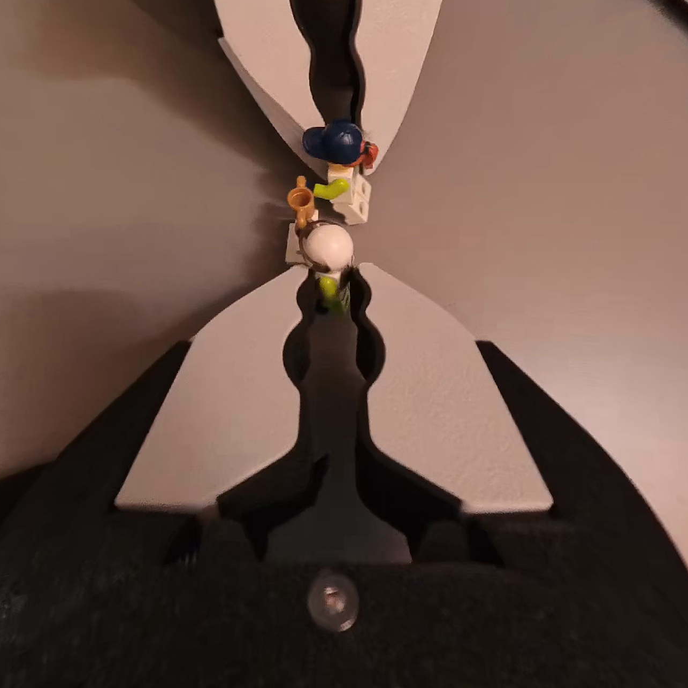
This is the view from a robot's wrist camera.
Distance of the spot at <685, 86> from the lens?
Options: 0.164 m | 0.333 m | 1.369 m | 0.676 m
0.164 m
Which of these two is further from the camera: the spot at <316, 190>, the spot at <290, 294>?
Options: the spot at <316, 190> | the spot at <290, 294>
the spot at <316, 190>
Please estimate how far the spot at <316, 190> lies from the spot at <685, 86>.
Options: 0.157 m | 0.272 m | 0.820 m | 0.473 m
0.157 m
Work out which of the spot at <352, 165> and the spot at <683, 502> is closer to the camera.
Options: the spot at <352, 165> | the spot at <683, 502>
the spot at <352, 165>
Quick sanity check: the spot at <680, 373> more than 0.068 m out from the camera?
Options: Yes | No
Yes
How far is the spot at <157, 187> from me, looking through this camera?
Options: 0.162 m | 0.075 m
0.162 m
